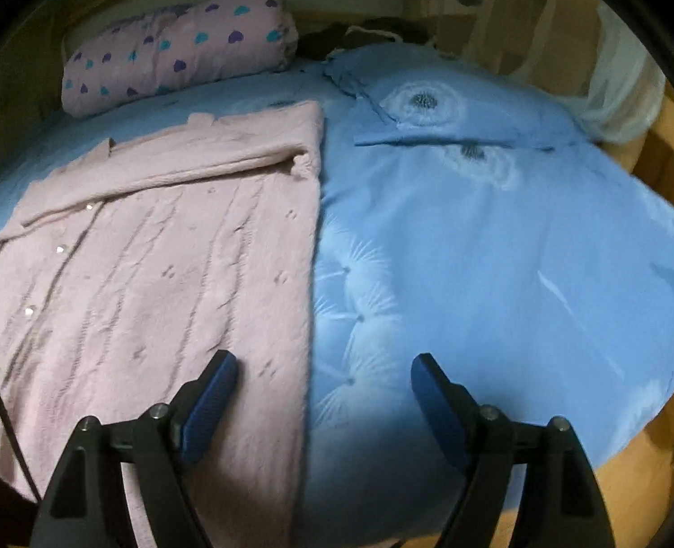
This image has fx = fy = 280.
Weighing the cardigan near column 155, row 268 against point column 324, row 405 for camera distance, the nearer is point column 324, row 405.
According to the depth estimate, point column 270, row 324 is 127 millimeters from the camera.
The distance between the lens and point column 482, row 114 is 289 millimeters.
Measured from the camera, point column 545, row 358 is 120 millimeters away.
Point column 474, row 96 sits 293 millimeters from the camera.
